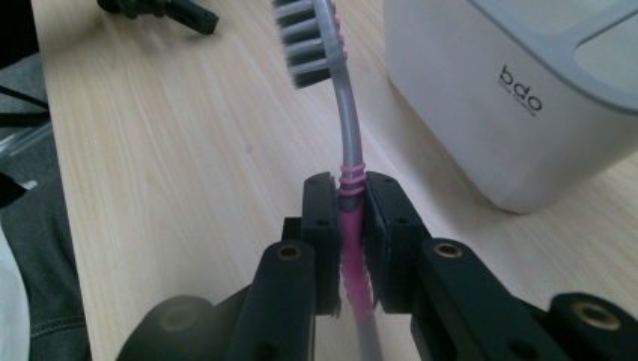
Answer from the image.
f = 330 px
(1) Between the spot at x=423, y=59 and the spot at x=525, y=100, what's the distance? [millimetres] Leave out the unit.
Solution: 71
(2) Could you tell me how far apart the spot at x=208, y=78 and the spot at x=223, y=166 really are? [millimetres] Leave out the unit.
Solution: 91
(3) how far away is the spot at x=423, y=59 from the camera in this shot
[millimetres] Leave out the unit.
Solution: 176
(4) How much is the distance from the spot at x=459, y=100 to the spot at x=459, y=220? [millimetres] Leave out the unit.
Solution: 75
(5) Quick one: the spot at x=459, y=100 nearer the lens than the spot at x=525, y=100? Yes or no?
Solution: No
